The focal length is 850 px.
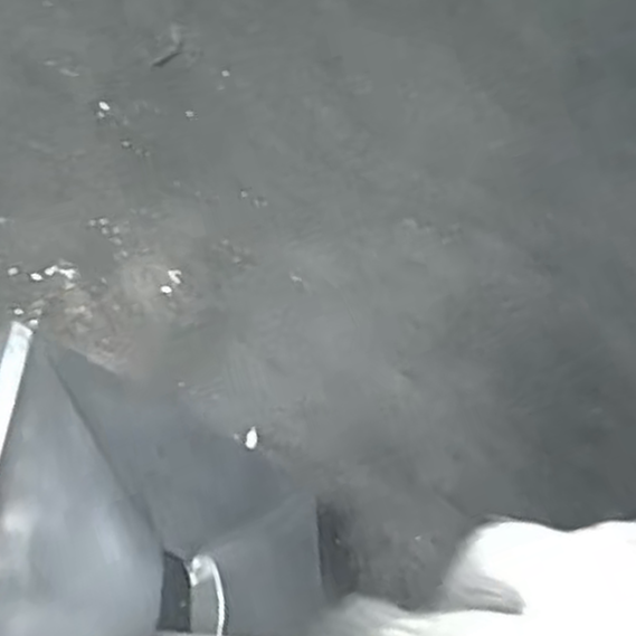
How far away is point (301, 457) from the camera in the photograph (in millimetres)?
353

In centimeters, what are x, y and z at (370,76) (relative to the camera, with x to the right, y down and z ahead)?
(2.5, -11.3, 38.2)

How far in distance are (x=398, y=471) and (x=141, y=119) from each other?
191 mm

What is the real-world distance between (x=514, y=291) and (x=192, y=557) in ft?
0.546

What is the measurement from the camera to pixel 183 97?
15.25 inches

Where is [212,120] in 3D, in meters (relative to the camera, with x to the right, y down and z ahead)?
(-0.048, -0.091, 0.384)

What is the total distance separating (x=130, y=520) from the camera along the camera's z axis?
0.252 metres

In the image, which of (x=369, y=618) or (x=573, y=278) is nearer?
(x=369, y=618)

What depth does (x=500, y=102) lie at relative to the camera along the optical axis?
37.4 cm

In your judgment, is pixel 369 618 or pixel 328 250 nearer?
pixel 369 618

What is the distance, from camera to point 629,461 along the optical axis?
0.342 meters

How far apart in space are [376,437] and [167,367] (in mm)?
89

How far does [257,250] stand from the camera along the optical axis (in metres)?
0.371

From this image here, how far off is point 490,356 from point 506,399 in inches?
0.72

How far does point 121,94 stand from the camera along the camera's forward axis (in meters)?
0.390

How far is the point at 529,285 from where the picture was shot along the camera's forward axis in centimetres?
35.7

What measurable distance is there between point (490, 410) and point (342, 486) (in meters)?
0.065

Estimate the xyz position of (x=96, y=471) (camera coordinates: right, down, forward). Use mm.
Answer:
(-60, 40, 252)

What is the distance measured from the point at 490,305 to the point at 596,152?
0.087 metres

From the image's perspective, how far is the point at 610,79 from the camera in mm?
372
